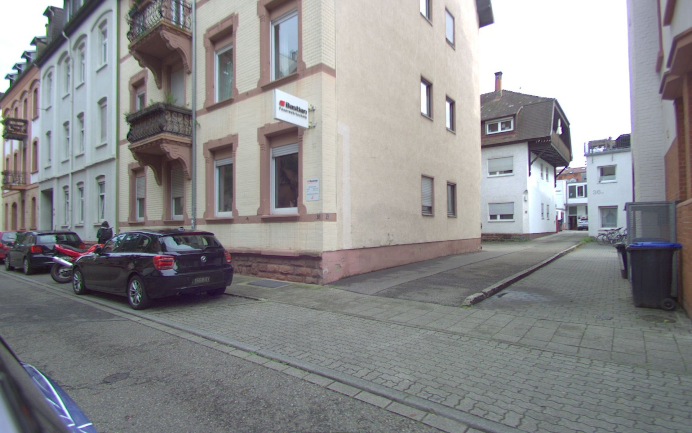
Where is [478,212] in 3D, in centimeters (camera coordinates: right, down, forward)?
(646, -12, 1681)

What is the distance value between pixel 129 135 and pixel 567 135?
120ft

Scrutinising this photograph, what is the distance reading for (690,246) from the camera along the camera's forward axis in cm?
560

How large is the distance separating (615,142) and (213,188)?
3175cm

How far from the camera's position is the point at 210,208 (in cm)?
1096

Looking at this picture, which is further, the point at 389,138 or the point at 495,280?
the point at 389,138

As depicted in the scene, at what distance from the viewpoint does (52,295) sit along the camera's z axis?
25.9ft

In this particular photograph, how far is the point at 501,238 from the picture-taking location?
92.0 ft

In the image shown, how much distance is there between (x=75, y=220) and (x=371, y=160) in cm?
1698

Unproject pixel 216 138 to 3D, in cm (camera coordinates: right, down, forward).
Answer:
(-370, -221, 1067)

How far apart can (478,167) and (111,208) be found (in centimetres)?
1644

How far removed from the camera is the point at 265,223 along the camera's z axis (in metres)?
9.22

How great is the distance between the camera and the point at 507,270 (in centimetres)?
1003

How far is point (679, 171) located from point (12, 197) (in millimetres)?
37532

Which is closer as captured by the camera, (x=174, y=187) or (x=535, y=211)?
(x=174, y=187)

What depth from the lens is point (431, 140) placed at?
12.8 m

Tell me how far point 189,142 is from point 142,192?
4282mm

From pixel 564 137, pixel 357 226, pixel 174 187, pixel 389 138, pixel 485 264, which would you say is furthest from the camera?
pixel 564 137

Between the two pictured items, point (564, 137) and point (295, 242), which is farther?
point (564, 137)

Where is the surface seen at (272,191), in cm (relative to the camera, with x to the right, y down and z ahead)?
(-180, -60, 944)

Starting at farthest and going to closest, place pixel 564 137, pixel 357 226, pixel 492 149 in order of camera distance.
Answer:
pixel 564 137 > pixel 492 149 > pixel 357 226

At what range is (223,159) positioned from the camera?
10.8 m

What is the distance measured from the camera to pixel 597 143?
2778cm
